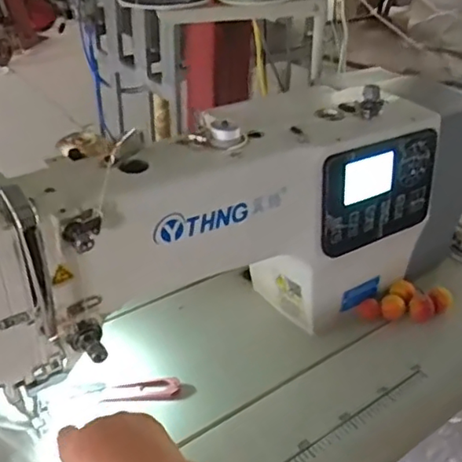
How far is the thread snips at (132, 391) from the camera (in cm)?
54.5
